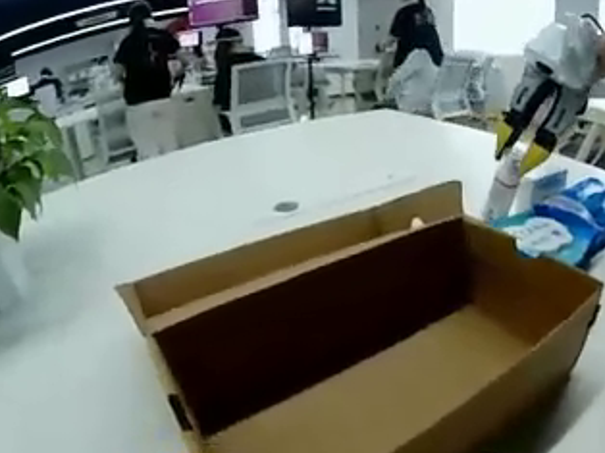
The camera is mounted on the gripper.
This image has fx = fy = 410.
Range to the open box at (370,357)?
32.5 cm.

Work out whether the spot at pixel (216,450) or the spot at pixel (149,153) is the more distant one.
The spot at pixel (149,153).

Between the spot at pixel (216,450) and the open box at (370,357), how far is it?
14.8 cm.

